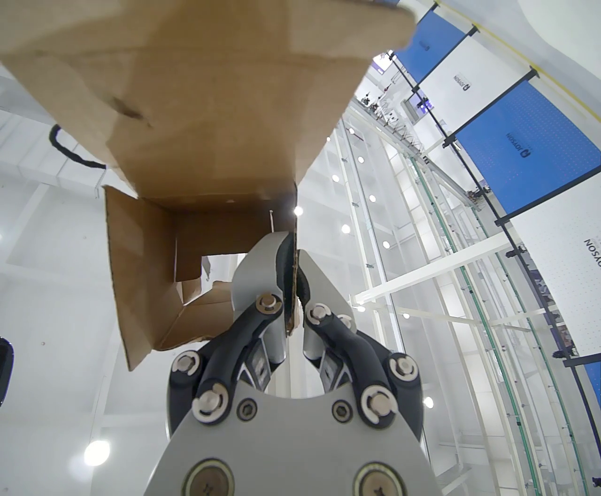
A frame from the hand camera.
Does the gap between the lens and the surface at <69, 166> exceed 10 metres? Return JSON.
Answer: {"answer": false}
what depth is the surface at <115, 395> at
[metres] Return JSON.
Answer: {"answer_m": 3.91}
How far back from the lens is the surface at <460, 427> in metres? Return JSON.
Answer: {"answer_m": 4.22}
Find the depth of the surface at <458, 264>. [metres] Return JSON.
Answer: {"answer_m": 2.80}
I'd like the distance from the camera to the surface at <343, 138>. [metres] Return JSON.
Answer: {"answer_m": 6.62}
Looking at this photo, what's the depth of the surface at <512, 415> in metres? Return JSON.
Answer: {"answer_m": 3.90}
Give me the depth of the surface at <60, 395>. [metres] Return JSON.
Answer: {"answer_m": 3.57}
